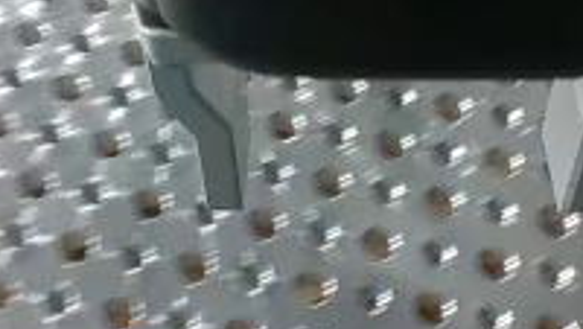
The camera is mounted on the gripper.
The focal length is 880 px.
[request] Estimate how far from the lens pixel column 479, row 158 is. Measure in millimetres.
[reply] 225 millimeters
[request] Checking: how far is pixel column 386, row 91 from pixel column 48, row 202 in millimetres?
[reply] 90 millimeters
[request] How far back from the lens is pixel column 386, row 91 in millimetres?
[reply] 234 millimeters
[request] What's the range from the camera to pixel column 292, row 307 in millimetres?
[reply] 207 millimeters
